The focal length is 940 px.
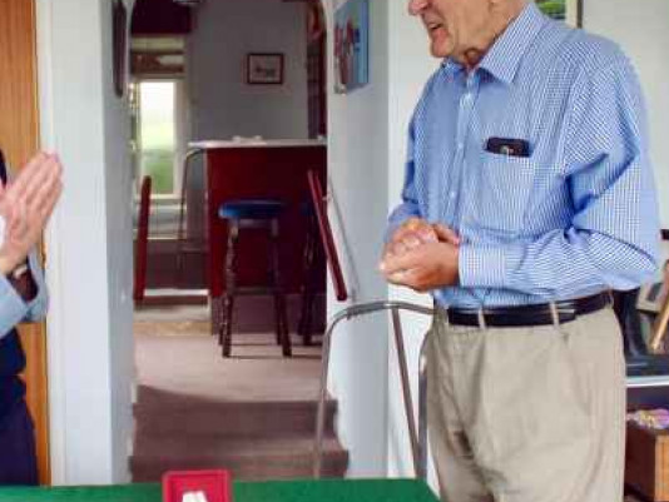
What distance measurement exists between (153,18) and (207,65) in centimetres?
78

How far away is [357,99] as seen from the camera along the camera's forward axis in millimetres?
3655

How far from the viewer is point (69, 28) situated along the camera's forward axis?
2888mm

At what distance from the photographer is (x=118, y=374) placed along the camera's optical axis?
3322 mm

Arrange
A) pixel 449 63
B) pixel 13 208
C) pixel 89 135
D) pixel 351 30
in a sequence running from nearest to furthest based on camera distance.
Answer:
pixel 13 208, pixel 449 63, pixel 89 135, pixel 351 30

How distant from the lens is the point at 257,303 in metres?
5.91

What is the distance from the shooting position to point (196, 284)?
7.90 metres

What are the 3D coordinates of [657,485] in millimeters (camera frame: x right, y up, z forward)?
(674, -494, 2083)

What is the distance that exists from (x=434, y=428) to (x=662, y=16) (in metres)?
1.82

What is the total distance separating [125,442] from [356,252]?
1.19 metres

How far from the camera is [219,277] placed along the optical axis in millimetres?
6119

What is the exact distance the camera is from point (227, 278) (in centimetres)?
564

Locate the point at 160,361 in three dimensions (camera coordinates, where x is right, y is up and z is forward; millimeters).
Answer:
(-1000, -636, 5328)

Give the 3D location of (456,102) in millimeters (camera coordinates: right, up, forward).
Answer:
(227, 281, 1795)

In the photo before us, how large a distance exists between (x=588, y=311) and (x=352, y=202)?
225 centimetres

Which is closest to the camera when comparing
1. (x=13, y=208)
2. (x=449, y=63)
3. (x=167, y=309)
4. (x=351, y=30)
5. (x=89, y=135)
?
(x=13, y=208)

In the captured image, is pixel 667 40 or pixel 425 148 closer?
pixel 425 148

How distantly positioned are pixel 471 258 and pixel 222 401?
2983 mm

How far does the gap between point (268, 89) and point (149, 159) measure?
1752mm

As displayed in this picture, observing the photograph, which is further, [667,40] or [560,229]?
[667,40]

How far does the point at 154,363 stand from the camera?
5.27 m

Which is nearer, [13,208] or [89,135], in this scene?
[13,208]

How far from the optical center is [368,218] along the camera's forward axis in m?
3.46
